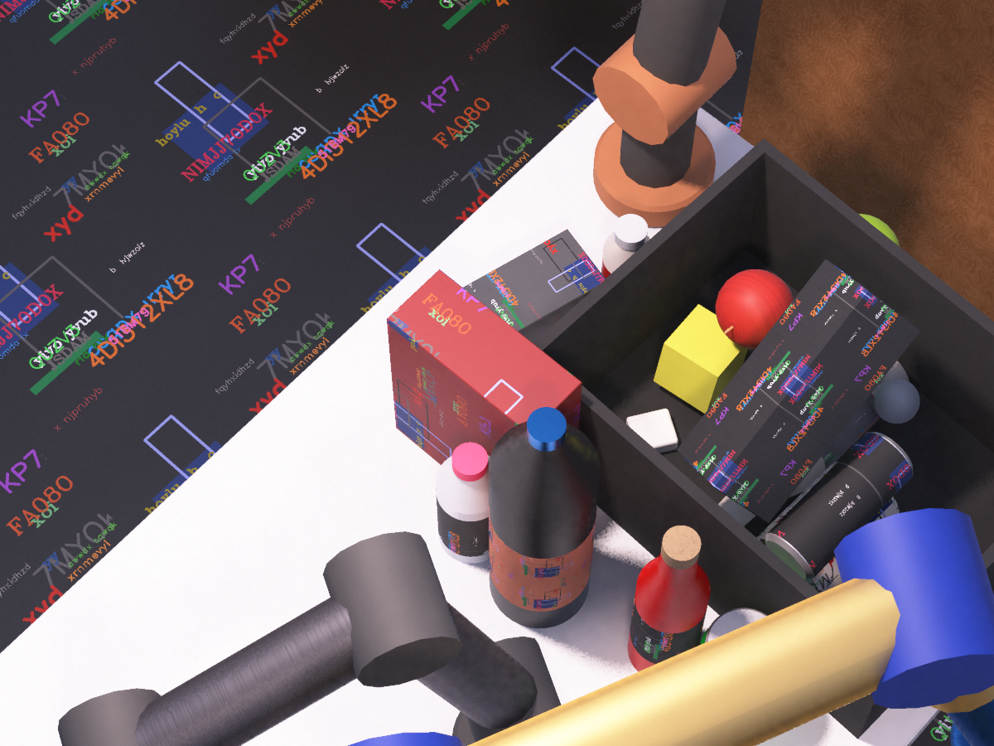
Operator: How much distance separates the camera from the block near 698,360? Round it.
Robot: Approx. 2.0 m
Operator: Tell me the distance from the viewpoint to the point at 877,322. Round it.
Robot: Approx. 1.8 m
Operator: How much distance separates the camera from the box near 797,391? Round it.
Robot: Approx. 1.8 m
